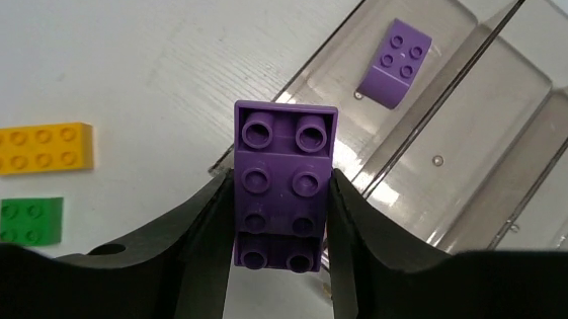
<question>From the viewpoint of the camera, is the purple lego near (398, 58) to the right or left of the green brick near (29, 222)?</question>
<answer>right</answer>
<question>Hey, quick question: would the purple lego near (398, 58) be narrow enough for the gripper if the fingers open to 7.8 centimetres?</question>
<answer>yes</answer>
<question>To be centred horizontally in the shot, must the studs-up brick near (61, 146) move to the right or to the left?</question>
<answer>right</answer>
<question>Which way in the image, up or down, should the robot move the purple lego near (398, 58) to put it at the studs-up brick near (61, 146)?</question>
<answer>down</answer>
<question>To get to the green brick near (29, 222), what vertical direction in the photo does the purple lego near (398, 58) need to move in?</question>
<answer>down</answer>
